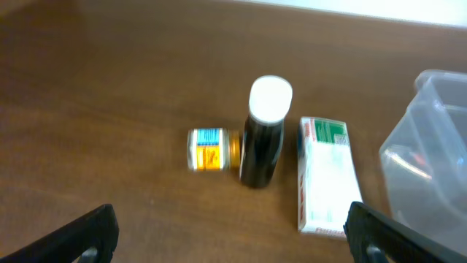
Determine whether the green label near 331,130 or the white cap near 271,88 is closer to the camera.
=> the white cap
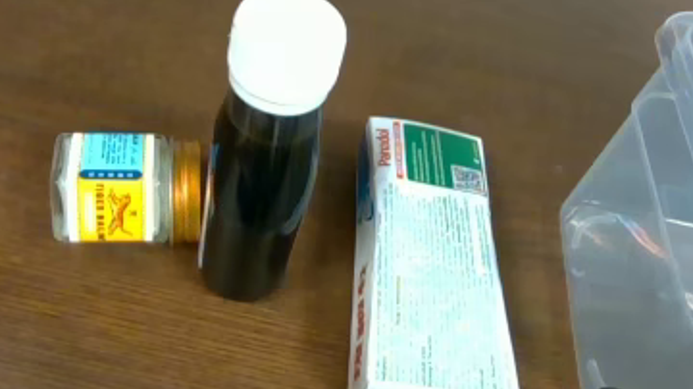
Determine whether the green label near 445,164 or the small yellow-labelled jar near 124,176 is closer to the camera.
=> the small yellow-labelled jar
